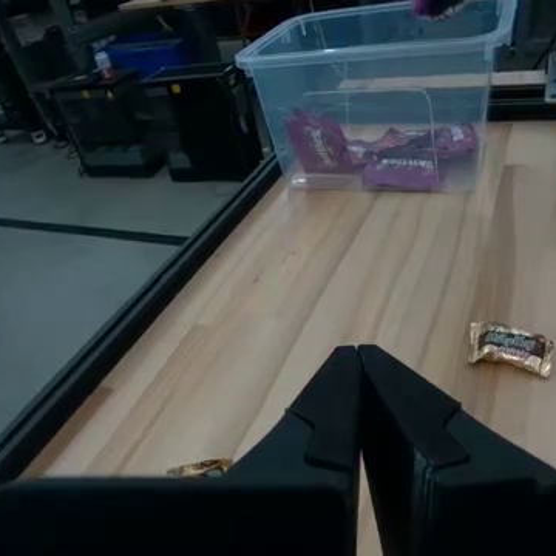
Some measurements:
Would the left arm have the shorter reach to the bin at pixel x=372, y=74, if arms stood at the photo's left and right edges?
no
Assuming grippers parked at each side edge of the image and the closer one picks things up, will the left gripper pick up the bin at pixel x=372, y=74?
no
